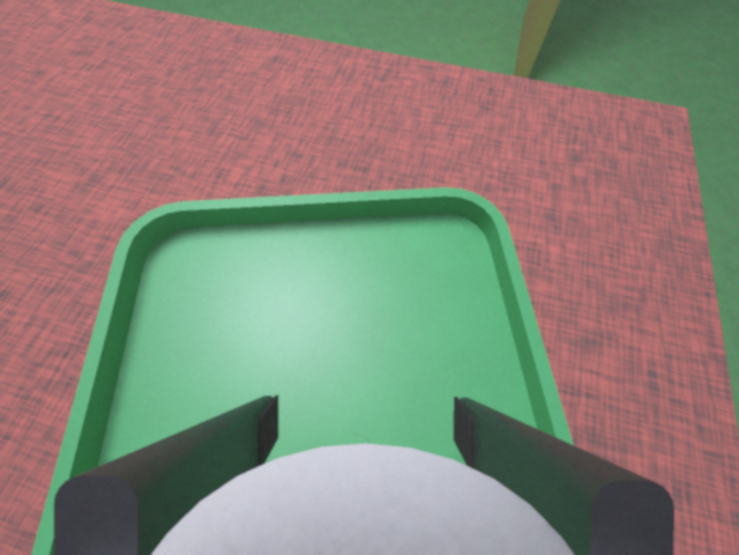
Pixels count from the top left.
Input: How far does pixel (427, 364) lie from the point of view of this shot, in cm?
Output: 18.8cm
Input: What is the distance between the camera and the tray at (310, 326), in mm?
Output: 197mm
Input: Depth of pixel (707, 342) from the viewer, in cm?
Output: 19.8cm
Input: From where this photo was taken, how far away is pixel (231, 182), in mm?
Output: 245mm
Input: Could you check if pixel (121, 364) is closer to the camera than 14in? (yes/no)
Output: yes
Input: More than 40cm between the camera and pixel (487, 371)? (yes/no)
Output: no
